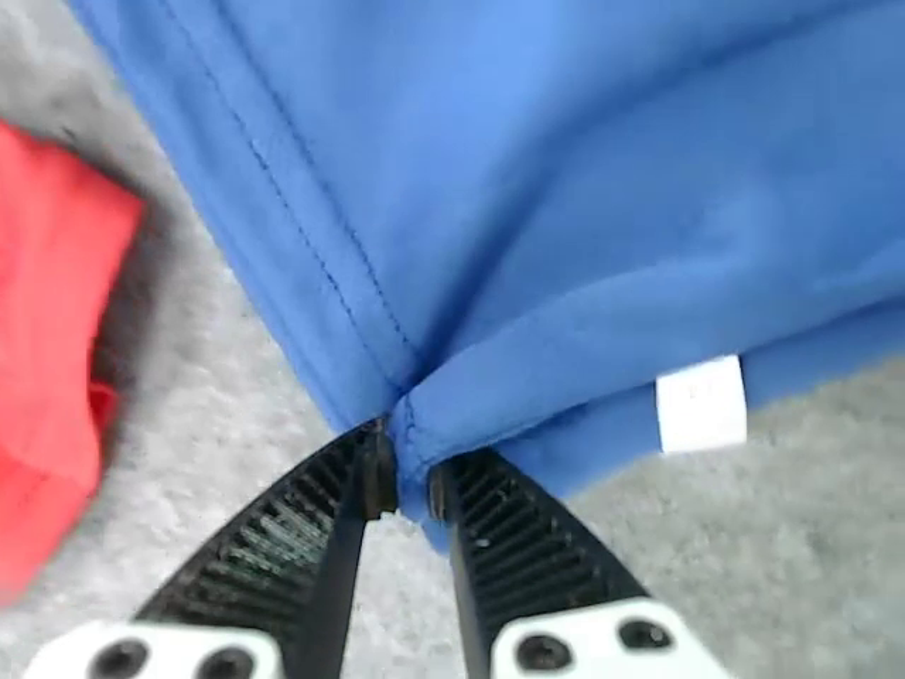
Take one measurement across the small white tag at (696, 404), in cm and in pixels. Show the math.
True size ≈ 1.6 cm
Endpoints: (656, 410), (744, 399)
Size in the image = √((744 - 656)² + (410 - 399)²) = 89 px
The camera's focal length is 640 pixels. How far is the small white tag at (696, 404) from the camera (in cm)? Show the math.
Distance = focal length · true size / size in the image = 640 · 1.6 / 89 = 11.5 cm
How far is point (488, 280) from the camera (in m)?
0.117
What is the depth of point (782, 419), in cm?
12.7
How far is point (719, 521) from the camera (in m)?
0.134
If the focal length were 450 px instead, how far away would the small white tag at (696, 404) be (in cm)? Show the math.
Distance = focal length · true size / size in the image = 450 · 1.6 / 89 = 8.1 cm
